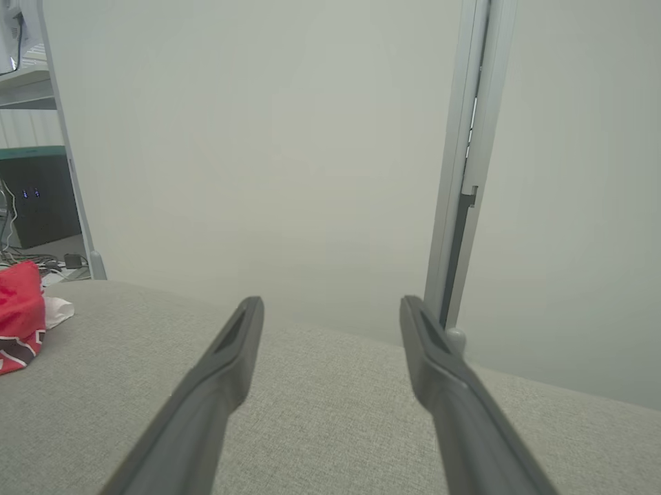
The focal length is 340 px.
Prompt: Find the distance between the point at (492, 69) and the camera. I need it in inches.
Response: 19.9in

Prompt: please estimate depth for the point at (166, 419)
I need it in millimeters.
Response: 61mm

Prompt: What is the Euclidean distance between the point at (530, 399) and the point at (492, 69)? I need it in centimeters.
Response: 44.9cm

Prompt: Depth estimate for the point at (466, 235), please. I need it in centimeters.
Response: 58.2cm

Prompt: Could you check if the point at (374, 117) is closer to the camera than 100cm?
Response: yes

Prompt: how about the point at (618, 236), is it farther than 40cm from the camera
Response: yes

